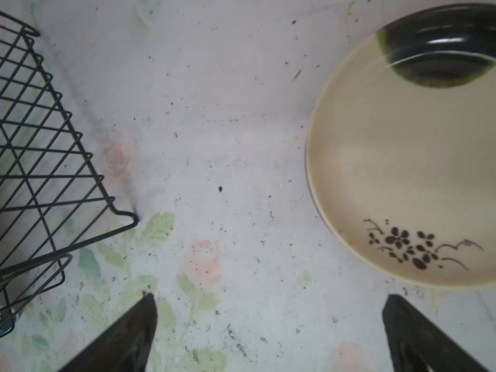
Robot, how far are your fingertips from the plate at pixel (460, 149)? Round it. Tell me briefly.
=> The separation between the fingertips and the plate at pixel (460, 149) measures 0.15 m.
